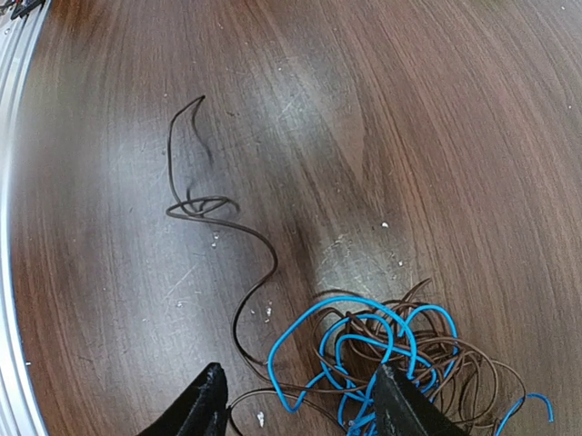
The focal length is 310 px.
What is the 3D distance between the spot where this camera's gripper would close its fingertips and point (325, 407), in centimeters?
6.8

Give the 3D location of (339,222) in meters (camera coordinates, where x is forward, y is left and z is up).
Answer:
(0.160, -0.023, -0.004)

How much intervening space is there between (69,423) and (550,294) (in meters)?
0.334

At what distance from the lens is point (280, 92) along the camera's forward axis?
17.9cm

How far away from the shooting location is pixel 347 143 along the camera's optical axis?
0.555ft

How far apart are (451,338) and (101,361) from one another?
201 mm

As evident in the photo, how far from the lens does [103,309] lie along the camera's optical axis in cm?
15.9

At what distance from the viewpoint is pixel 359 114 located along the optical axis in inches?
6.79

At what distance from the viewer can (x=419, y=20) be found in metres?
0.186

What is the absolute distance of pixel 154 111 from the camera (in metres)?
0.184

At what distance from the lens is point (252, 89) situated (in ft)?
0.594

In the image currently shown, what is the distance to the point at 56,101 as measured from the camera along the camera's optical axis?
7.78 inches

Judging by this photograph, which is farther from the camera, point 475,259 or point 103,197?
point 103,197

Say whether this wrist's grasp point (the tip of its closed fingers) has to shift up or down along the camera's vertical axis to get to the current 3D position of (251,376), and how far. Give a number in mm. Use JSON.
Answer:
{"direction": "down", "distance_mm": 30}

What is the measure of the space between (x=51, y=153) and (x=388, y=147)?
0.805 feet

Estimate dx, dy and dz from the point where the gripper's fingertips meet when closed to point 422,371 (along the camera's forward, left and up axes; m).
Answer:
(0.032, -0.058, -0.019)

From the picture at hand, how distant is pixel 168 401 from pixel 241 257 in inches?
3.84

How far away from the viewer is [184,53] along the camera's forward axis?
0.193 metres

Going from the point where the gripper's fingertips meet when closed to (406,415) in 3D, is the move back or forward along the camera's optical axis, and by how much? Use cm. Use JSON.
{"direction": "back", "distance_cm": 2.9}

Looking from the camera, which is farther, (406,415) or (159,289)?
(159,289)

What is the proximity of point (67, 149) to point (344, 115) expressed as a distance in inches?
7.90

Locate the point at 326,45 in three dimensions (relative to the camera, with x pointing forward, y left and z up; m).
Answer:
(0.185, -0.021, 0.114)

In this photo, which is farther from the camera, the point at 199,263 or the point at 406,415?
the point at 199,263

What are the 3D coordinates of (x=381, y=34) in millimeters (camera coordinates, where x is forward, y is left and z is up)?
(185, -60, 127)

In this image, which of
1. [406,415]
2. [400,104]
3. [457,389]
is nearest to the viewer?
[406,415]

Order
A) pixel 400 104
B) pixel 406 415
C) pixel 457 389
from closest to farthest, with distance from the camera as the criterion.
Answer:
pixel 406 415
pixel 457 389
pixel 400 104
